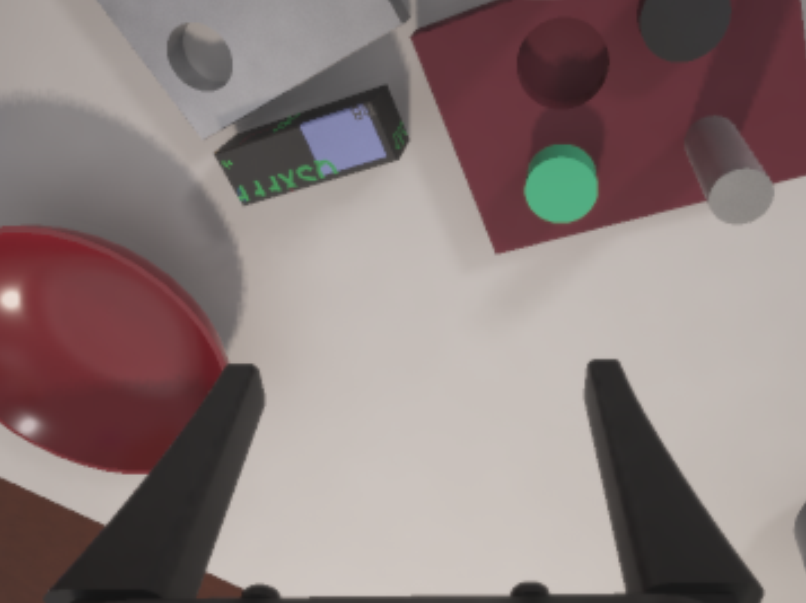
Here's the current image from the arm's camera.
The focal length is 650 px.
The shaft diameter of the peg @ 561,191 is 26 mm.
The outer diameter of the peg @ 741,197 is 18 mm.
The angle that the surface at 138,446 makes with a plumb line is 36 degrees.
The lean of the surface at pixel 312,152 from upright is 90 degrees.
